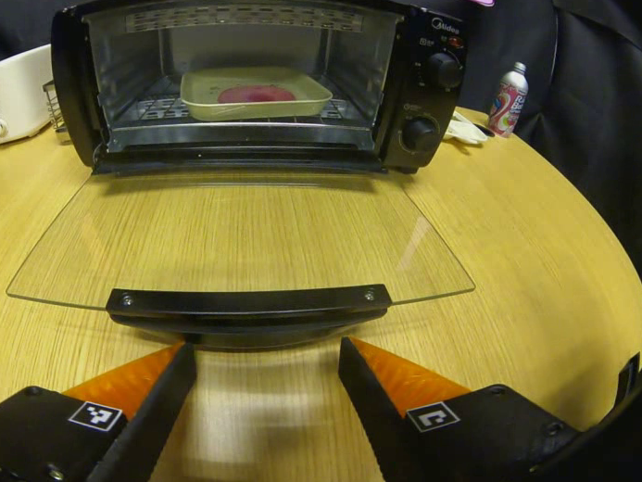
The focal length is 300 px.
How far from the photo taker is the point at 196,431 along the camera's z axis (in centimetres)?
10.4

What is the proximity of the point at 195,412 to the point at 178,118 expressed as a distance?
233 mm

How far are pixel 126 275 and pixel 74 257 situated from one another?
4.9 centimetres

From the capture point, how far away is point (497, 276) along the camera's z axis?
0.679 feet

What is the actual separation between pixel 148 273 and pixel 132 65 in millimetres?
233

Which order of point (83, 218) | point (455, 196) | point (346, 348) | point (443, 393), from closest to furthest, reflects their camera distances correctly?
point (443, 393) → point (346, 348) → point (83, 218) → point (455, 196)

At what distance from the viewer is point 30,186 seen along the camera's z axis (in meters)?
0.181

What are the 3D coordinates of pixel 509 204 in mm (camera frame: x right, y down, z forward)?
(218, -41, 287)

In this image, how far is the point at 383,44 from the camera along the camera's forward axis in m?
0.182

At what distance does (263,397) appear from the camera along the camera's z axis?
12.5 cm

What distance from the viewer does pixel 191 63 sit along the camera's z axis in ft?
0.975

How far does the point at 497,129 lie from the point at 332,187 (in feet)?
1.382

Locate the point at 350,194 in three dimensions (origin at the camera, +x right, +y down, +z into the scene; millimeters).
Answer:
(25, -43, 243)

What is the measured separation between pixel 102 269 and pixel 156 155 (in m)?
0.111

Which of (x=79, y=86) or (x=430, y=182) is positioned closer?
(x=79, y=86)

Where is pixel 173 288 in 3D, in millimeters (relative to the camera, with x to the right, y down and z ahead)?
(-83, 33, 154)

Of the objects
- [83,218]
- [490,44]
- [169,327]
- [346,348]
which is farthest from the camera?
[490,44]

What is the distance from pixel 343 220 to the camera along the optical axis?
0.719ft

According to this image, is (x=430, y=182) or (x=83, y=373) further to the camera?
(x=430, y=182)

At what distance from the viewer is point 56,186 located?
0.621 ft

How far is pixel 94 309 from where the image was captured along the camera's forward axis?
0.131 meters

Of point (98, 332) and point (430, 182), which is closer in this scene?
point (98, 332)

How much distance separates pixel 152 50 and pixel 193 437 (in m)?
0.414
